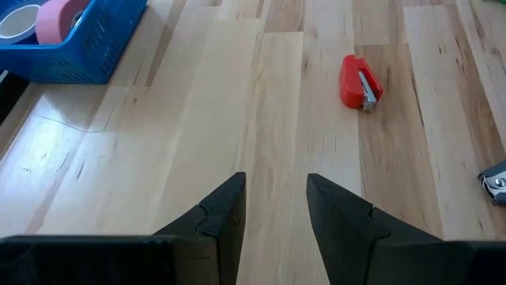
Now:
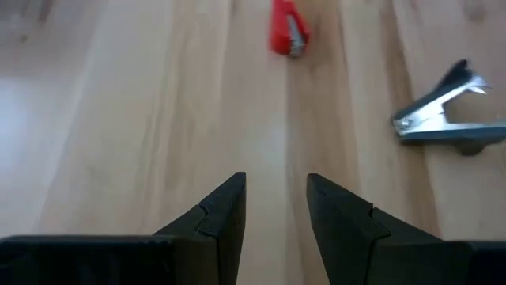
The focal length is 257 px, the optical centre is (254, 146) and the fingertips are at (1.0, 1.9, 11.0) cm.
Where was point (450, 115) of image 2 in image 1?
out of view
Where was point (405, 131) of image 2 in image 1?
[499, 191]
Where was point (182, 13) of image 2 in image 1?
[258, 71]
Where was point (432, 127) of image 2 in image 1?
out of view
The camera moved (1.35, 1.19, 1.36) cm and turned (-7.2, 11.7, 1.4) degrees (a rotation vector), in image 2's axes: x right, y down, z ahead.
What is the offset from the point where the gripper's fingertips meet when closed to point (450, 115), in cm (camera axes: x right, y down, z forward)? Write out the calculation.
In image 1: out of view, so can't triangulate
Depth ≈ 17.4 cm
Right of the camera ≈ 13.5 cm
Down from the camera ≈ -2.1 cm
From the fingertips = (right, down, depth) − fingertips = (13.5, -2.1, 17.4) − (1.0, 1.9, 11.0) = (12.5, -4.0, 6.4) cm
Between the fingers? no
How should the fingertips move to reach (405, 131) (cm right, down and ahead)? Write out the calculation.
In image 1: (499, 191)
Lens distortion: small
Corrected for the turn = (499, 191) rotated by (7.2, -11.7, -1.4) degrees = (413, 150)
Shift in y = 150 − 131 = 19 px
Pixels from centre = 150 − 146 = 4 px
Depth = (focal length × move down − pixels from centre × move ahead) / shift = (257 × 1.19 − 4 × 1.36) / 19 = (305.83 − 5.44) / 19 = 300.39 / 19 = 15.8 cm
Right of the camera = (x − centre x) × depth / focal length = (405 − 254) × 15.8 / 257 = 9.3 cm
Down from the camera = (y − centre y) × depth / focal length = (131 − 146) × 15.8 / 257 = -0.9 cm
From the fingertips = (right, down, depth) − fingertips = (9.3, -0.9, 15.8) − (1.0, 1.9, 11.0) = (8.3, -2.8, 4.8) cm
Between the fingers? no
